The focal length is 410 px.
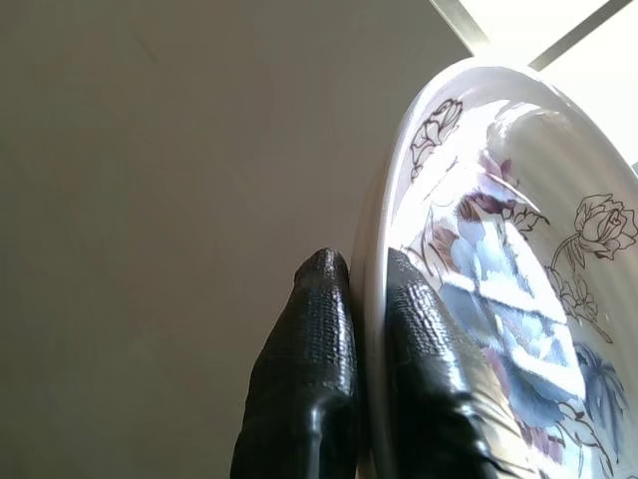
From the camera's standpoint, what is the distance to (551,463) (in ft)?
0.430

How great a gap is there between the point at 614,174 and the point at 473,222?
0.251 feet

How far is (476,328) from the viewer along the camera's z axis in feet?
0.438

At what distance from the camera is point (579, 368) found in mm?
166

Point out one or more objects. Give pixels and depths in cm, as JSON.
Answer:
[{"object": "floral plate", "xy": [498, 279], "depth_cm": 15.6}]

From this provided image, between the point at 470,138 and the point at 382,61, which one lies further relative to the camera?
the point at 382,61

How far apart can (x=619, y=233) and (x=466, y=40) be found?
0.239 m

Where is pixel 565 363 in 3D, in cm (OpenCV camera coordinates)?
(9.9, 5.2, 16.2)

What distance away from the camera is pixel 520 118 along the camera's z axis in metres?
0.163

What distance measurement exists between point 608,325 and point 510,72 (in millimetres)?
125

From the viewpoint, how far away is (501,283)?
0.157 metres

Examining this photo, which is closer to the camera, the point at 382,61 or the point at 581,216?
the point at 581,216

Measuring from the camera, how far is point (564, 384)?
6.11 inches

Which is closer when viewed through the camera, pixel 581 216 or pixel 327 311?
pixel 327 311

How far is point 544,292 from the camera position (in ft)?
0.571

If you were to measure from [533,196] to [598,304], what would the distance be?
0.060m

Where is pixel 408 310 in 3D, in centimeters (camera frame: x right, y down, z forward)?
(1.5, 1.3, 6.8)

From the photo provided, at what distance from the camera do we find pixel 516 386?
0.451ft
